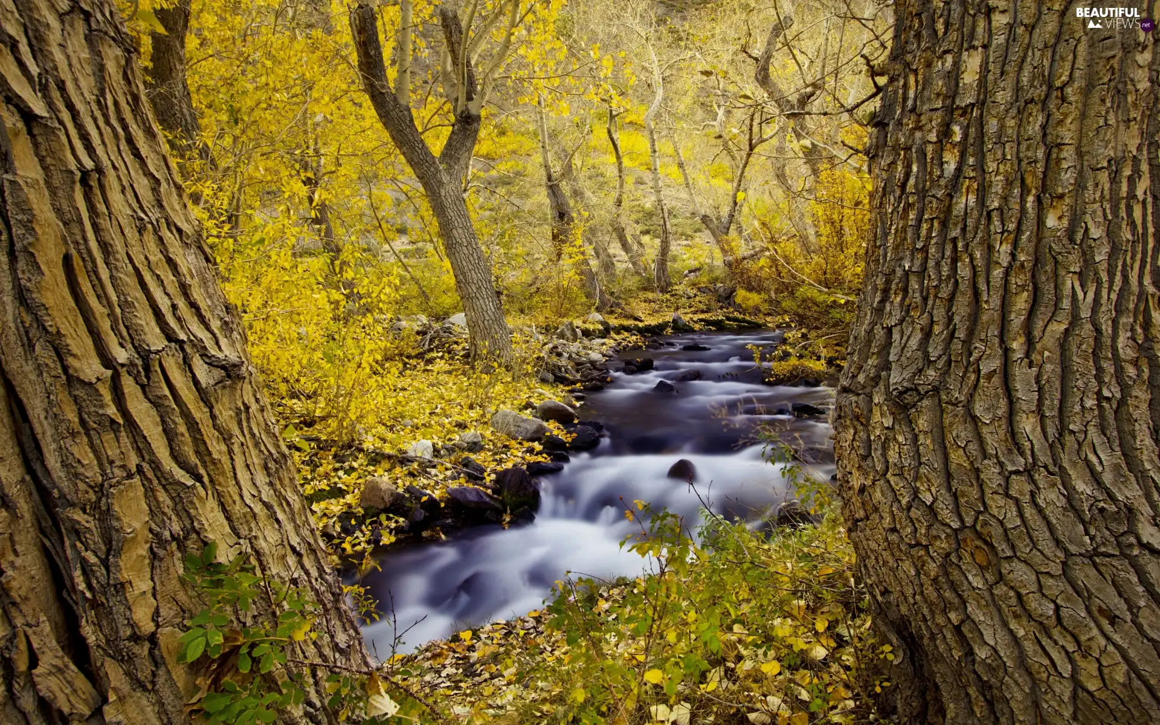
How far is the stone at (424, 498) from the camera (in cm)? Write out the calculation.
Opposite edges: (409, 485), (437, 512)
Physical size ≈ 34.5 cm
Size in pixels = √((437 − 409)² + (512 − 485)²) = 39 px
Focal length ≈ 570 px
Depth = focal length × physical size / size in pixels = 570 × 34.5 / 39 = 504.2 cm
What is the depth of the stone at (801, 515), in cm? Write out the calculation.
Opposite edges: (777, 524), (817, 516)
Physical size ≈ 31.9 cm
Size in pixels = √((817 − 777)² + (524 − 516)²) = 41 px
Depth = focal length × physical size / size in pixels = 570 × 31.9 / 41 = 443.5 cm
